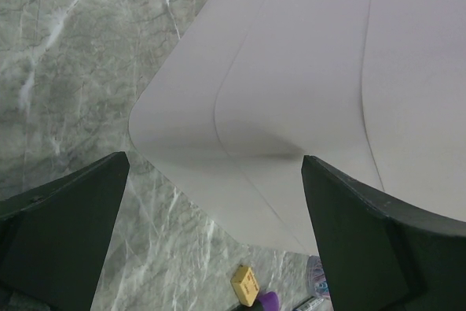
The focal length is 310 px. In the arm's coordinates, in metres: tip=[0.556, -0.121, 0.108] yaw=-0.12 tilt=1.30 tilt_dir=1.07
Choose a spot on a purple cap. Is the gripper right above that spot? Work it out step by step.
Purple cap: pixel (268, 299)
Where the gripper would land: (108, 167)
Error right in the picture ~ 0.199 m
Error up in the picture ~ -0.125 m
Picture right, in the arm's axes = (cos(yaw), sin(yaw)) = (cos(-0.12), sin(-0.12)) = (0.993, -0.120)
Picture up, in the arm's axes = (-sin(yaw), cos(yaw)) = (0.120, 0.993)
Move = error right * picture right + error up * picture up = 0.199 * (0.993, -0.120) + (-0.125) * (0.120, 0.993) = (0.183, -0.148) m
Target = tip + move = (0.556, -0.121) + (0.183, -0.148) = (0.739, -0.269) m
Length of the move = sqrt(0.183**2 + (-0.148)**2) = 0.235 m
Lined up (within 0.02 m)? 0.235 >= 0.02, so no
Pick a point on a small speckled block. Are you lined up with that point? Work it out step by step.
Small speckled block: pixel (245, 283)
Where the gripper would land: (108, 167)
Error right in the picture ~ 0.155 m
Error up in the picture ~ -0.100 m
Picture right, in the arm's axes = (cos(yaw), sin(yaw)) = (cos(-0.12), sin(-0.12)) = (0.993, -0.120)
Picture up, in the arm's axes = (-sin(yaw), cos(yaw)) = (0.120, 0.993)
Move = error right * picture right + error up * picture up = 0.155 * (0.993, -0.120) + (-0.100) * (0.120, 0.993) = (0.142, -0.118) m
Target = tip + move = (0.556, -0.121) + (0.142, -0.118) = (0.698, -0.239) m
Length of the move = sqrt(0.142**2 + (-0.118)**2) = 0.185 m
Lined up (within 0.02 m)? 0.185 >= 0.02, so no
